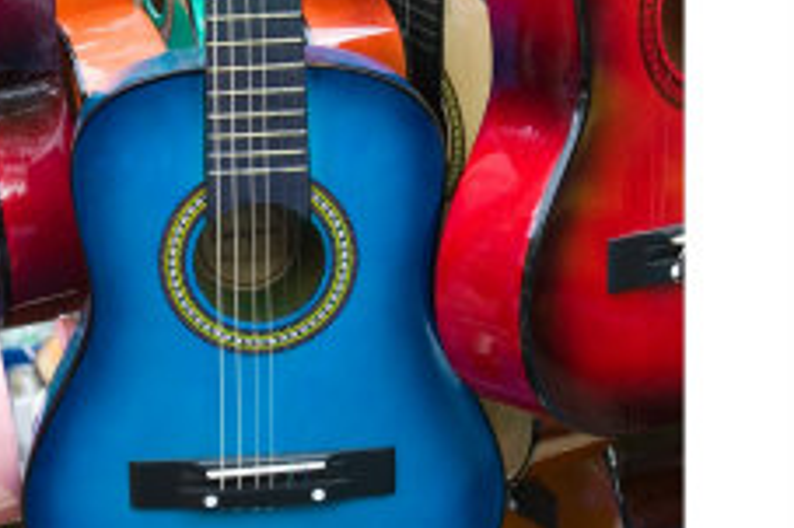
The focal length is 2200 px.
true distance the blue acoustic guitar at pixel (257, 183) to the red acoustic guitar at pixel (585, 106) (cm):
21.6
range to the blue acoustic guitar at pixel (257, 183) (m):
1.347
